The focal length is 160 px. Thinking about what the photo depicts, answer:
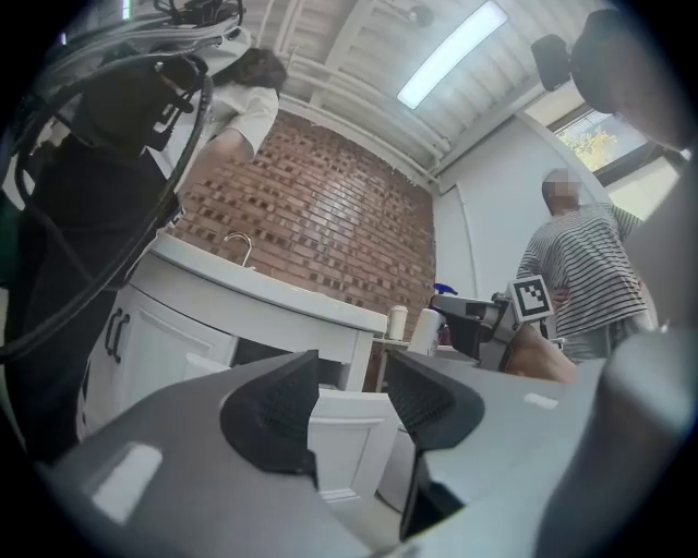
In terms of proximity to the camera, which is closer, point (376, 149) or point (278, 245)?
point (278, 245)

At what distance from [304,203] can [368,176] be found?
675mm

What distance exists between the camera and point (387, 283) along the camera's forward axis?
1.096 m

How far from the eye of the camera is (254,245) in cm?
77.7

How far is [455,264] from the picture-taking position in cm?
120.8

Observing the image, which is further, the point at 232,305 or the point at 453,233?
the point at 453,233

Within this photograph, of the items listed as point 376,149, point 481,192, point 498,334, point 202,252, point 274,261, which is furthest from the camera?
point 376,149

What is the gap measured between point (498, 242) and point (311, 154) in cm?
152.6

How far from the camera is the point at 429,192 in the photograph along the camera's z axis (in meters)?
1.674

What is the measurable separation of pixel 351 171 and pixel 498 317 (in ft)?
4.559

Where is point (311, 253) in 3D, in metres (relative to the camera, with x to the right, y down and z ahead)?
(-0.216, -0.143, 0.907)

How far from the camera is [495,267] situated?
2.948ft

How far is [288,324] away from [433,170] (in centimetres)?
204.7

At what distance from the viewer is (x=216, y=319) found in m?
0.289

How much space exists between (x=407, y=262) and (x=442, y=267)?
0.365 m

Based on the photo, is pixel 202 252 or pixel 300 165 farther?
pixel 300 165

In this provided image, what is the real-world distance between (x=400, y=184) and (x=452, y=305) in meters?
1.594

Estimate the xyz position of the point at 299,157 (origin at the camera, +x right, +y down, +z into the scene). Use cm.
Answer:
(-36.6, -88.4, 101.1)

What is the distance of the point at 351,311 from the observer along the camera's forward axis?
40.2 cm

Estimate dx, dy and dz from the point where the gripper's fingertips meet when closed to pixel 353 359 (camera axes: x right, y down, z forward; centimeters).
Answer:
(0.3, 15.4, 28.7)

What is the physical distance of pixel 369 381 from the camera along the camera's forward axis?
830 millimetres

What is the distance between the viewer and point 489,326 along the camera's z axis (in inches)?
7.83

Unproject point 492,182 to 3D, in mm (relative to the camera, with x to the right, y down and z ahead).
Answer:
(1241, -839, 1042)

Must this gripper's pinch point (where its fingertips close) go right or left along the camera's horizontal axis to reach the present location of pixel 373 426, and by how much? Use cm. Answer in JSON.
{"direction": "right", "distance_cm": 2.2}

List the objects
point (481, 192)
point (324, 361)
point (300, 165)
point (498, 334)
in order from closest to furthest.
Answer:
point (498, 334)
point (324, 361)
point (300, 165)
point (481, 192)

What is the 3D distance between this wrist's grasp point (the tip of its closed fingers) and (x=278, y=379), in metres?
0.065

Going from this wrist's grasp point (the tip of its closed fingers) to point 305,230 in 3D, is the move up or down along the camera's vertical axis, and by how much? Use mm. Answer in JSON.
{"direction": "up", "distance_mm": 335}
